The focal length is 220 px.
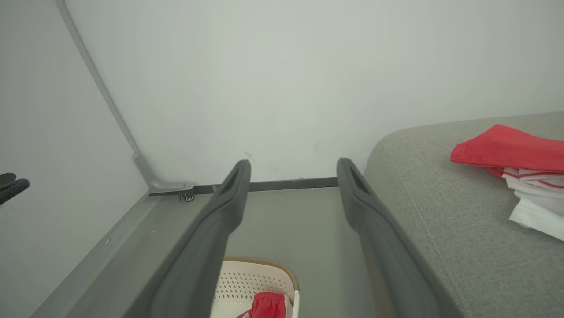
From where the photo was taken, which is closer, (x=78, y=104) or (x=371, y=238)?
(x=371, y=238)

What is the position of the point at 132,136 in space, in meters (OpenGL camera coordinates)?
(-0.633, 0.092, -0.924)

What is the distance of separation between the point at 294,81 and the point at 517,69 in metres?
0.640

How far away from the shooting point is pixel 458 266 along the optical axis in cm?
22.9

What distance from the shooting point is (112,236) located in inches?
31.65

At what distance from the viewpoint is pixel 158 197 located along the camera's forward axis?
3.450ft

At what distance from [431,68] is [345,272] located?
630 millimetres

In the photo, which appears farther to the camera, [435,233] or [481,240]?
[435,233]

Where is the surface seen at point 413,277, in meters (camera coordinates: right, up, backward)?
(0.038, -0.034, -0.061)

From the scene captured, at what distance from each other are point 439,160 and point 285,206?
1.943ft

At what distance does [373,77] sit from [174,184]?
917mm

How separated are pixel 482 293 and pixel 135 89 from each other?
1.036 m

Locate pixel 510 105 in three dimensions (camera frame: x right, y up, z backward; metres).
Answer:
(0.702, 0.159, -0.641)

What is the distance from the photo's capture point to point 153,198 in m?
1.023

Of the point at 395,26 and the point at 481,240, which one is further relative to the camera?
the point at 395,26

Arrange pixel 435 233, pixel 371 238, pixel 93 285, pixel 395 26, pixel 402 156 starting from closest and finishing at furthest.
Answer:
pixel 371 238
pixel 435 233
pixel 402 156
pixel 395 26
pixel 93 285

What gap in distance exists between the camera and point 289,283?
1.525ft

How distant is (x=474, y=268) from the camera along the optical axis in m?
0.218

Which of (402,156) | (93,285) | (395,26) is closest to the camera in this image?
(402,156)

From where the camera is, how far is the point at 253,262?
51.0 cm

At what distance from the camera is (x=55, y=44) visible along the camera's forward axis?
2.214 ft

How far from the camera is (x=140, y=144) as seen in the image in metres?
0.941

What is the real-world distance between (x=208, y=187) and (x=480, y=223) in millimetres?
958
